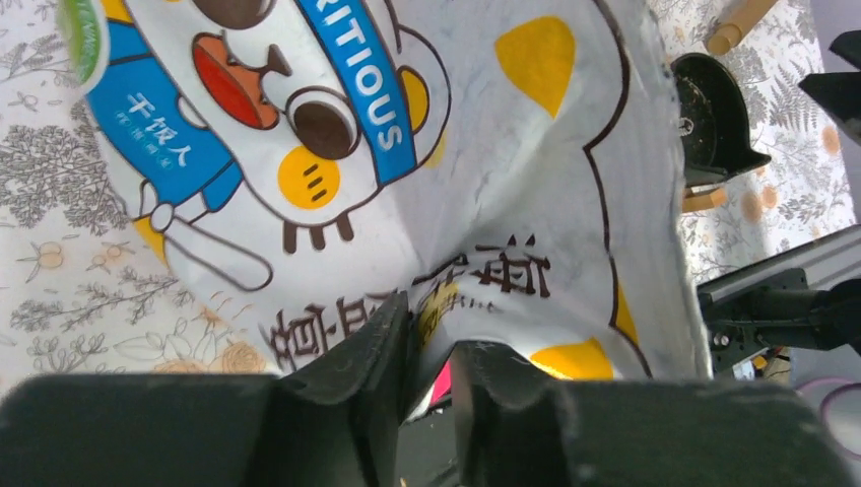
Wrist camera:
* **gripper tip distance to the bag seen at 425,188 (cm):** 3.9
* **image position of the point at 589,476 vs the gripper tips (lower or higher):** lower
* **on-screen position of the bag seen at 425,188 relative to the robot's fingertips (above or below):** above
